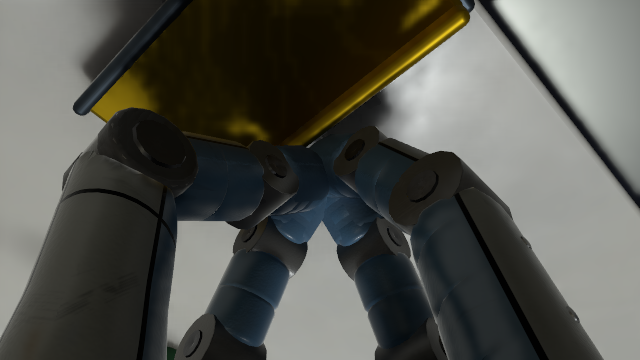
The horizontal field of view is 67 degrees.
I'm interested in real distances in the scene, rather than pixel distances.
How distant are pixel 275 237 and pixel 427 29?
2.31 inches

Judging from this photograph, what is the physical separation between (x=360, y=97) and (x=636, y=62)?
0.09 meters

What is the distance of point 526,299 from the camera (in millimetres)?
54

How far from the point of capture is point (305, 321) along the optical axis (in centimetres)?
19.4

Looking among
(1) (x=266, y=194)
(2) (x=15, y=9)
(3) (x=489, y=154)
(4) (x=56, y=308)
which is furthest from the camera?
(3) (x=489, y=154)

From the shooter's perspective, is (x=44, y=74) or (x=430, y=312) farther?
(x=44, y=74)

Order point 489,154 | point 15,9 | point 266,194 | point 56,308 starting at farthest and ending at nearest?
point 489,154 → point 15,9 → point 266,194 → point 56,308

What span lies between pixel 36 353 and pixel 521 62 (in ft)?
0.41

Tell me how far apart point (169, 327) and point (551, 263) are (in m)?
0.15

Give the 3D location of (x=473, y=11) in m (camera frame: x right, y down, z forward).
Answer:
(0.038, -0.041, 0.119)

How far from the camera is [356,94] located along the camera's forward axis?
0.369 feet

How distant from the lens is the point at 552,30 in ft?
0.45

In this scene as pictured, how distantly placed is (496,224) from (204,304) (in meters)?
0.15

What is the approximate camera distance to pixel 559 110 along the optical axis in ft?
0.45

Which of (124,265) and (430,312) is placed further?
(430,312)

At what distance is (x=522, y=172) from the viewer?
148mm

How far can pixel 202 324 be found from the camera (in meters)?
0.11

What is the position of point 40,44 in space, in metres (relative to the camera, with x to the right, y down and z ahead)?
(-0.072, -0.035, 0.124)

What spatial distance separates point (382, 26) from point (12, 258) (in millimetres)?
153

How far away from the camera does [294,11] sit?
0.11 meters

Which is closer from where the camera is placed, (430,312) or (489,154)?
(430,312)

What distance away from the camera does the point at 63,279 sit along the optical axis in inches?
2.05

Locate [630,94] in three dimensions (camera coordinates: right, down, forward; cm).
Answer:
(9.5, -2.6, 14.8)
